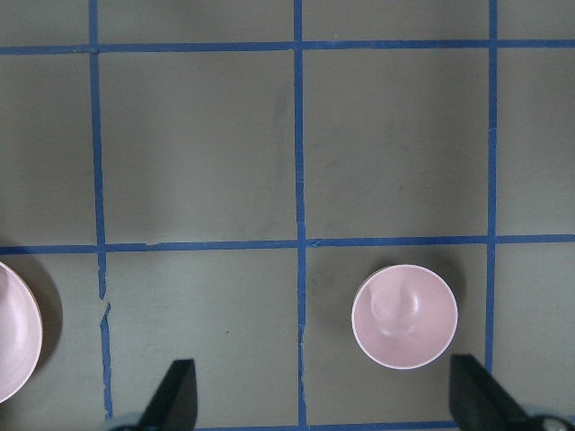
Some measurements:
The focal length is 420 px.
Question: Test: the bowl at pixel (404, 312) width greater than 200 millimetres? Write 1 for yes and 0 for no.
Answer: 0

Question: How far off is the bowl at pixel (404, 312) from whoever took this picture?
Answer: Approximately 0.517 metres.

